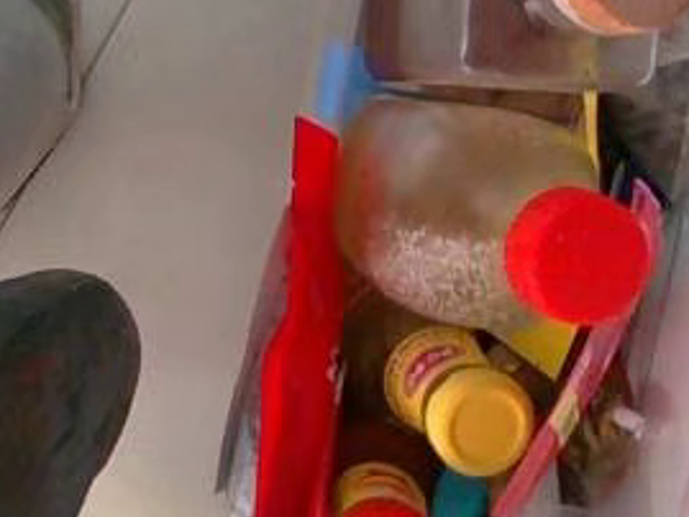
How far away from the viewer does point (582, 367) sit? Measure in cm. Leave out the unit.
31.9
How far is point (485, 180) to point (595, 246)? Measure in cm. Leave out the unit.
5.6
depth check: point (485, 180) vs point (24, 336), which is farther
point (485, 180)
